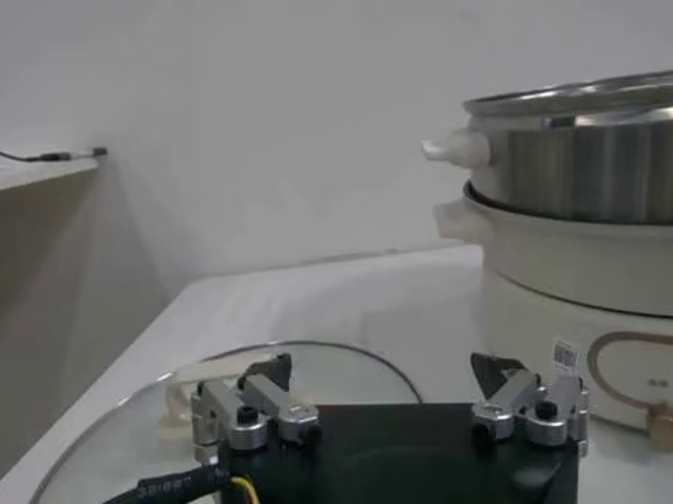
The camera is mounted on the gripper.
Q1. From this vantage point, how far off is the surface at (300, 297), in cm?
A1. 58.9

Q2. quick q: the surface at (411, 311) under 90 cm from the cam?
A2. yes

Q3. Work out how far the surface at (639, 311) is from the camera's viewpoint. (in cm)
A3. 25.7

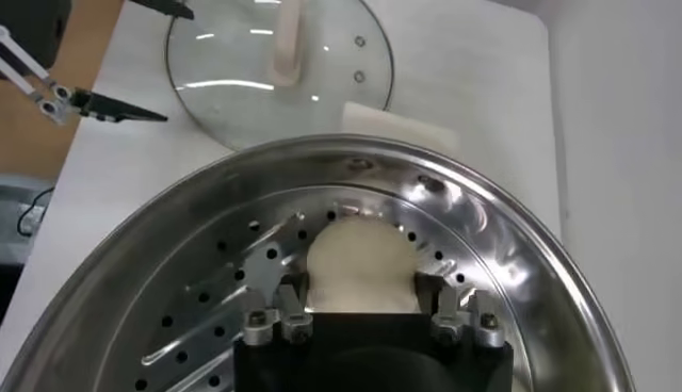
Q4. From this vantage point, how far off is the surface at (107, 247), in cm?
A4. 18.5

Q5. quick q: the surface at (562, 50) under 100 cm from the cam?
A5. yes

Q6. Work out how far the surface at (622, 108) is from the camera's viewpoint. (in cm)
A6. 41.0

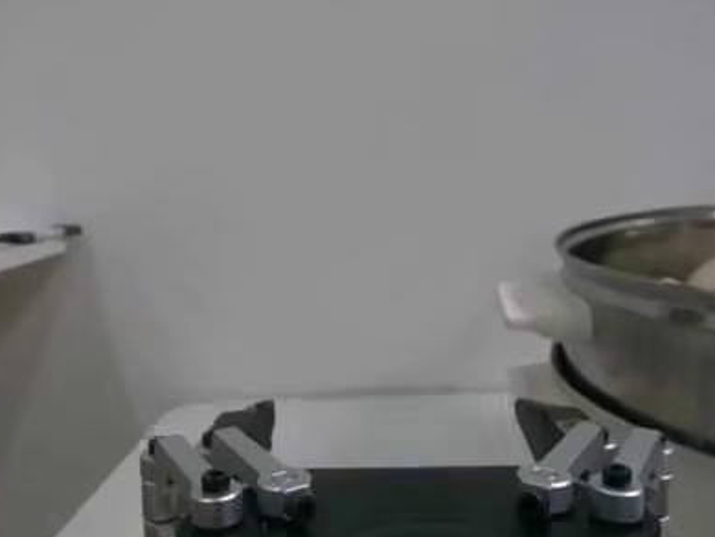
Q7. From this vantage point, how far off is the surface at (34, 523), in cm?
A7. 77.7

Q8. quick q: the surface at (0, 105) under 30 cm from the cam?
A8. no

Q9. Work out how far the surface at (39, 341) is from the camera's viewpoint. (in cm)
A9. 72.5

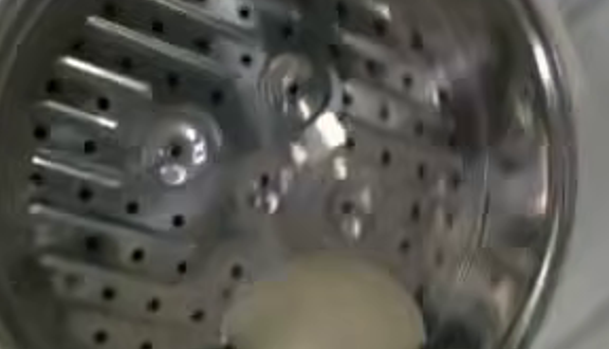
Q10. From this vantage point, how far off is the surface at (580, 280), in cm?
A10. 62.8

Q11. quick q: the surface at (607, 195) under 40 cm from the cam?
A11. no

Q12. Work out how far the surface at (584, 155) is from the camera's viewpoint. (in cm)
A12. 61.6

